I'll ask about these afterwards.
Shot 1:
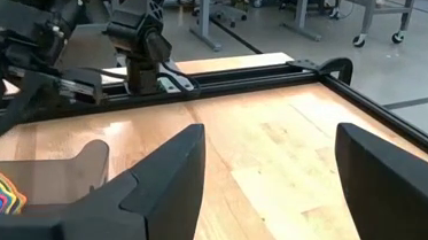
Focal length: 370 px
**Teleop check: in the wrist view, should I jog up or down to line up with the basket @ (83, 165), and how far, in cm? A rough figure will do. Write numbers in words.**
Twenty-two centimetres down.

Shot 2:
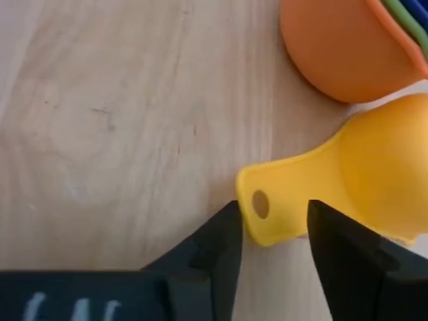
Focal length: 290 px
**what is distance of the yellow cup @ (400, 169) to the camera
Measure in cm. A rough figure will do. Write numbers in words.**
Twelve centimetres.

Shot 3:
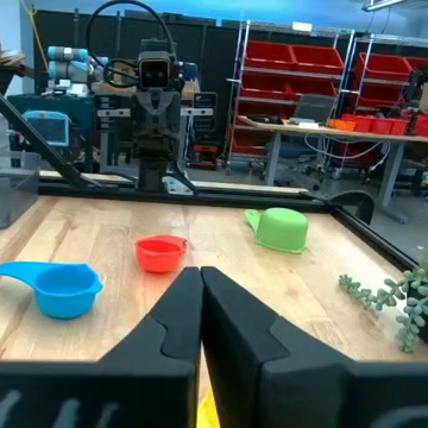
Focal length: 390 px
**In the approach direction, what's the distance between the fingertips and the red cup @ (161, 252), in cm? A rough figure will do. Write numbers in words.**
Thirty-six centimetres.

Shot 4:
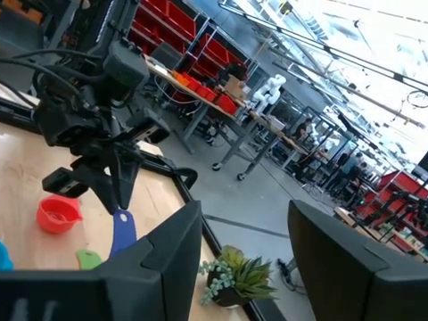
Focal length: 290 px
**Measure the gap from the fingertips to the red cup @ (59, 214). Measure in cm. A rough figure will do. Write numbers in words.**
Forty-three centimetres.

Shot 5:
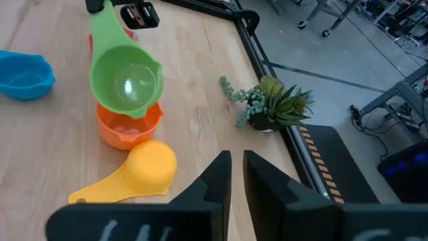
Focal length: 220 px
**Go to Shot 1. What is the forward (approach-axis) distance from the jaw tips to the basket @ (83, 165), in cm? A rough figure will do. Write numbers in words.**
Thirty-one centimetres.

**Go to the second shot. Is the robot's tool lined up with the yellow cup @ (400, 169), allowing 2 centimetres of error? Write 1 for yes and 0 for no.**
0

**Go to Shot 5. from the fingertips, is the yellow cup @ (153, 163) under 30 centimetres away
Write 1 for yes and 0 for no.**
1

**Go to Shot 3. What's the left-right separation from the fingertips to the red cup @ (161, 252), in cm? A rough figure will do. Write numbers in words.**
One centimetre to the left.

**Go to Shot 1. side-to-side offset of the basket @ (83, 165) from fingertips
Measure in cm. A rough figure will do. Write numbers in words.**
Twenty centimetres to the left.

